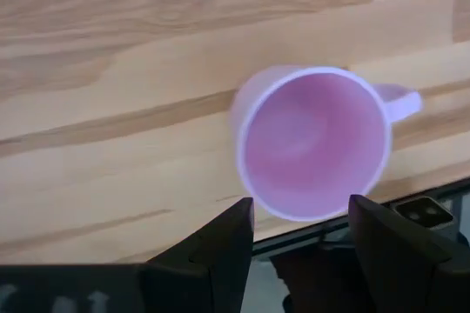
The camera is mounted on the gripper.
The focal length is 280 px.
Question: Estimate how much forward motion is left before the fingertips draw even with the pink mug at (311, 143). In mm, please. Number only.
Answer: 143

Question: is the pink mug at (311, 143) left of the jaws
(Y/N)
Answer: N

